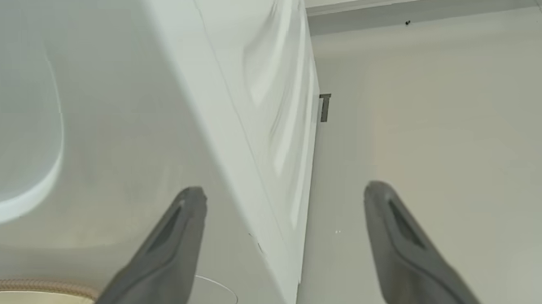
Ranking the surface at 524,195 and the machine at pixel 157,55 by depth, the farther comes out as the surface at 524,195.
The surface at 232,133 appears at a camera distance of 30.5 cm.
When the surface at 202,36 and the surface at 6,133 are compared by distance to the camera, the closer is the surface at 202,36.
Comparing the surface at 219,275 with the surface at 318,53, the object at greater depth is the surface at 318,53.
The surface at 210,23 appears at a camera distance of 27.4 cm.
The machine at pixel 157,55 and the surface at 202,36 are 4.7 cm apart.
